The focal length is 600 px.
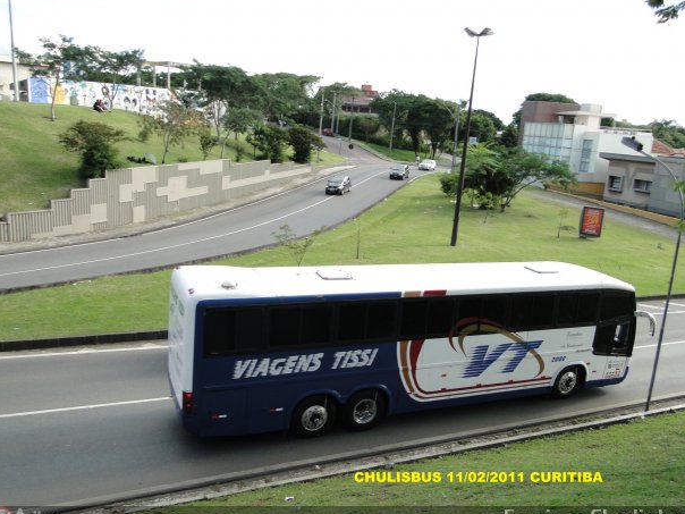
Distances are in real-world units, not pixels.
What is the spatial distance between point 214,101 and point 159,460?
150 ft

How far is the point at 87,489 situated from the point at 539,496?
6.45 m

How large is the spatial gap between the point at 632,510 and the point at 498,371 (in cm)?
500

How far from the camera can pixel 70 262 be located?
79.0 feet

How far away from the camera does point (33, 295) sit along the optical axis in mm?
18428

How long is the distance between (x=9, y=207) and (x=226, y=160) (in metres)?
17.0

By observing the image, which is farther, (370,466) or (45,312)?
(45,312)

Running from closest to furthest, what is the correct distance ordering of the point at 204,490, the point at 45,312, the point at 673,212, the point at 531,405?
the point at 204,490
the point at 531,405
the point at 45,312
the point at 673,212

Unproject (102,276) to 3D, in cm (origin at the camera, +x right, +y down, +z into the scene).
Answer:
(-849, 68, 2124)

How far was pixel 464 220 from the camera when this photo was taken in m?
41.5

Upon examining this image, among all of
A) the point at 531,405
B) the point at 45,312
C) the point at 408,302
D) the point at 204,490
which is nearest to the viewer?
the point at 204,490

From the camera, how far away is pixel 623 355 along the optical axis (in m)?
13.9

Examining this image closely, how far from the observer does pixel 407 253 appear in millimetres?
27971

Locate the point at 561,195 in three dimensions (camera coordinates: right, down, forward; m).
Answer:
(22.39, -6.25, 61.31)

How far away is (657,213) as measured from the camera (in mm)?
51722

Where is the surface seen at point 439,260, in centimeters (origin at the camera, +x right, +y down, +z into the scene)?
(434, 15, 2687)

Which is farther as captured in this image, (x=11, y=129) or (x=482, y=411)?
(x=11, y=129)

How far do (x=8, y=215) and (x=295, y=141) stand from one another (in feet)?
115

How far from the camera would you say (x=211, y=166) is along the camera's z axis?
41085 millimetres

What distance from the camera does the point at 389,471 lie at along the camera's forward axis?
9.78 m

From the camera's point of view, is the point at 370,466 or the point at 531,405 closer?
the point at 370,466

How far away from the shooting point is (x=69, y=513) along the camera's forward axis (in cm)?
820

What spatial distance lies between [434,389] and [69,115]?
127ft
